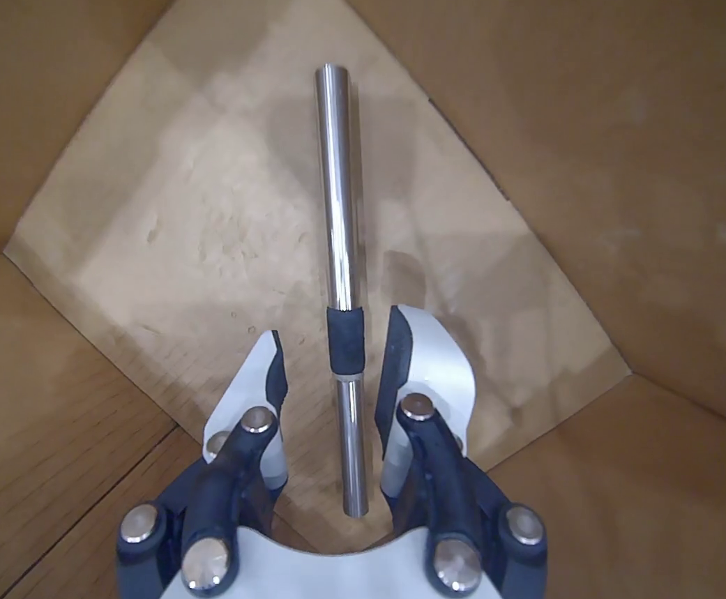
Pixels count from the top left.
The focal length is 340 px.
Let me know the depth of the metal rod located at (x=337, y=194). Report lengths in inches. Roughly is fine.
6

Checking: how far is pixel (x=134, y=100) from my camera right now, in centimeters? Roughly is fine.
16

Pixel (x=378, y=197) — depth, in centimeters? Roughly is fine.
17

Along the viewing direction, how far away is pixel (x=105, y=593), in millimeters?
113

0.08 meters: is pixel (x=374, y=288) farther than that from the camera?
Yes

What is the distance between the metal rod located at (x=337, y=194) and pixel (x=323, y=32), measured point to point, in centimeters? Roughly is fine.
7

